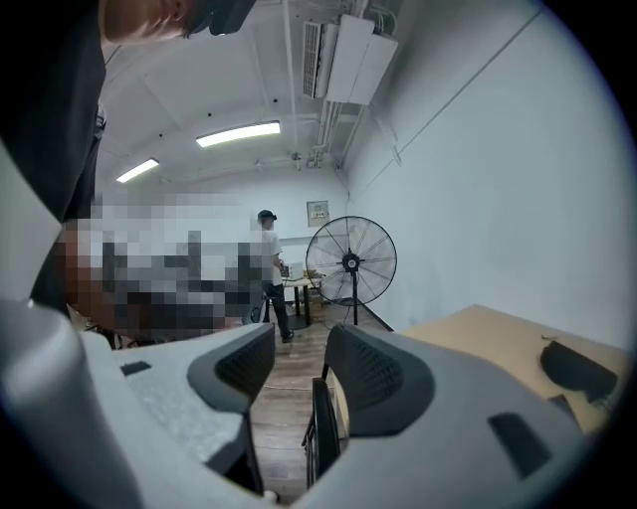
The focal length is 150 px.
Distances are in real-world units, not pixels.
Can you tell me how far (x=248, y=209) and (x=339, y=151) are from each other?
7.858 feet

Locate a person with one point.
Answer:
(267, 269)

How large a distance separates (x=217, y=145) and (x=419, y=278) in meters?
3.937

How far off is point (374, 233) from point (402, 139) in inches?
44.79

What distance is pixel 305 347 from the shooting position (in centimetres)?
171.0

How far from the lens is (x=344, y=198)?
10.736ft

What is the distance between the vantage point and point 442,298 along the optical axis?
0.998 metres

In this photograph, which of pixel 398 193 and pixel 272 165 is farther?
pixel 272 165

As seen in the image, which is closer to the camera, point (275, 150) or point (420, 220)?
point (420, 220)

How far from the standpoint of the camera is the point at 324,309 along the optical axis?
2.904 metres

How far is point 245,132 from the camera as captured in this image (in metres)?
1.643

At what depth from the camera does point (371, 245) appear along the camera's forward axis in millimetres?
1242

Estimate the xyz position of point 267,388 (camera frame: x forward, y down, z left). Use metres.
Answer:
(1.064, 1.215, 0.376)

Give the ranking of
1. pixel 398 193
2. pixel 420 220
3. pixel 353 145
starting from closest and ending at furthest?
pixel 420 220 < pixel 398 193 < pixel 353 145

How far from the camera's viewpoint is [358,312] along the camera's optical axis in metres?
2.584

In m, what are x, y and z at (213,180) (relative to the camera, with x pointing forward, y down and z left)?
(3.123, -1.827, 2.352)

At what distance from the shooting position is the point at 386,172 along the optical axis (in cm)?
166.6

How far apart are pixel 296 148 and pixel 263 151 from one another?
72.7 centimetres
